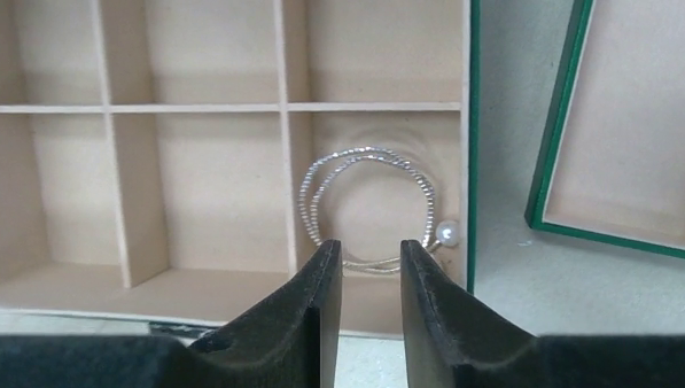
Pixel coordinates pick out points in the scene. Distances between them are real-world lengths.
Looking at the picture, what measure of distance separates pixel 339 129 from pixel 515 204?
0.09 meters

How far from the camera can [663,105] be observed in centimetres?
19.4

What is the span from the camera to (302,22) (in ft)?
0.71

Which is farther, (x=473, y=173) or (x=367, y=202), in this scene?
(x=367, y=202)

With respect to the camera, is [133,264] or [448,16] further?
[133,264]

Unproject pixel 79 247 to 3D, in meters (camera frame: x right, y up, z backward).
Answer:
(-0.142, -0.029, -0.277)

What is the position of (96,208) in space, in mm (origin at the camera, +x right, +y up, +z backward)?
(-129, -8, -270)

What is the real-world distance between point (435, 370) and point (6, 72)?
0.27 metres

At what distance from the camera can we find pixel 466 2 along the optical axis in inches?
6.01

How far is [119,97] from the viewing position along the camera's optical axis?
22.5cm

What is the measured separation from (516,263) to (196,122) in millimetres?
166

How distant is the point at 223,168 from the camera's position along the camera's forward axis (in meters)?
0.25

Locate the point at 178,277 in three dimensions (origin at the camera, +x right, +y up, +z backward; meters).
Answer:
(-0.080, -0.041, -0.249)

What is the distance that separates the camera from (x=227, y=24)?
232 millimetres

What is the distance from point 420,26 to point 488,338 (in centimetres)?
16.7

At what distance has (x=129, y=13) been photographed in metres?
0.23

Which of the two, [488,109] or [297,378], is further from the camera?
[488,109]

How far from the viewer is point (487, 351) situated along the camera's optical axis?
6.8cm

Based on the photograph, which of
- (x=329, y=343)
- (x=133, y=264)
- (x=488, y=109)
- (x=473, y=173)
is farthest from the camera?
(x=133, y=264)

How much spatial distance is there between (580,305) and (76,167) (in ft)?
0.85

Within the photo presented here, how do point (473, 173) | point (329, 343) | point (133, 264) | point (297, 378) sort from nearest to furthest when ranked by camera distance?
point (297, 378), point (329, 343), point (473, 173), point (133, 264)

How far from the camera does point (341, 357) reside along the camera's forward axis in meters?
0.25

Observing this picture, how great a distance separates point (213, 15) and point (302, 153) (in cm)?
7.8
